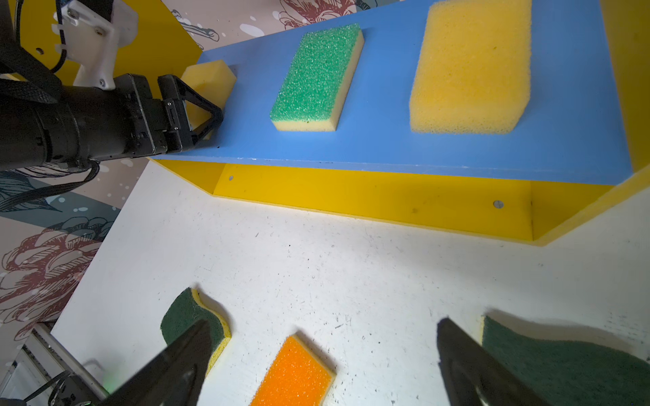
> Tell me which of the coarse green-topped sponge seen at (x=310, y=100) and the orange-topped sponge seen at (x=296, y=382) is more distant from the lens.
orange-topped sponge
